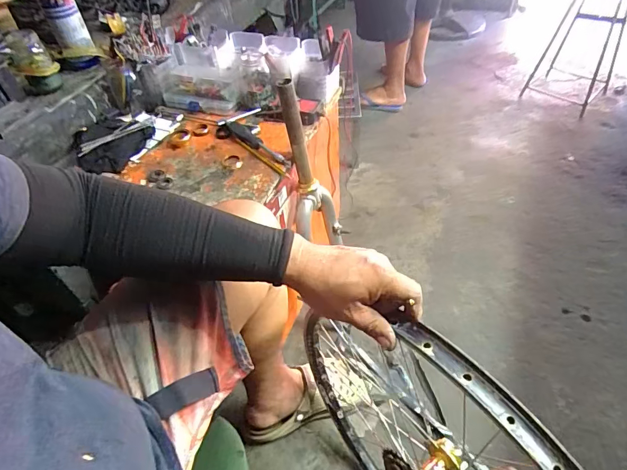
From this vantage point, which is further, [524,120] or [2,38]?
[524,120]

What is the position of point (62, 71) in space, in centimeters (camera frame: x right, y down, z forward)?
(-52.6, -34.3, 86.0)

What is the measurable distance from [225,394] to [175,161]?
1.459 feet

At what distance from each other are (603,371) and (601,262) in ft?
1.196

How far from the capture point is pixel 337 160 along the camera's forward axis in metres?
1.060

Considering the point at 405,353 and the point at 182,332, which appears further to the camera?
the point at 405,353

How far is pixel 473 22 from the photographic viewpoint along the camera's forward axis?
2126 mm

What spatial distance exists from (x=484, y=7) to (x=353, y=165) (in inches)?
62.10

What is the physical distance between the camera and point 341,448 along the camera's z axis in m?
0.864

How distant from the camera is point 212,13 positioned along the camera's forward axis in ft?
3.806

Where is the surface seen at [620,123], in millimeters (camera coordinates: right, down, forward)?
(1190, -432, 1589)

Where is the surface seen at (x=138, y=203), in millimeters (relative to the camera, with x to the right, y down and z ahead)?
(-181, -33, 423)

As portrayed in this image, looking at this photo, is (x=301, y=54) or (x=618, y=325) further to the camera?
(x=618, y=325)

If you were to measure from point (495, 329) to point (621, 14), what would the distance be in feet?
4.343

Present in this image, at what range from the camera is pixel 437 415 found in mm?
899

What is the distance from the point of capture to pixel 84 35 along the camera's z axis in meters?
0.871

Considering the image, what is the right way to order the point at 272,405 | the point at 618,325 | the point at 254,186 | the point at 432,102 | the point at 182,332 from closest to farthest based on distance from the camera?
the point at 182,332, the point at 254,186, the point at 272,405, the point at 618,325, the point at 432,102

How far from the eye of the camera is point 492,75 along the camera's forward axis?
6.263 ft

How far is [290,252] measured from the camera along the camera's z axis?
0.443 meters

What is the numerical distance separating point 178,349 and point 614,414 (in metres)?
0.913

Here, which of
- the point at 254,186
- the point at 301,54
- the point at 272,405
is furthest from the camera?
the point at 301,54

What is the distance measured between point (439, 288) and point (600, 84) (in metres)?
1.296

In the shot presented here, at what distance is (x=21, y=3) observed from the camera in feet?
3.080
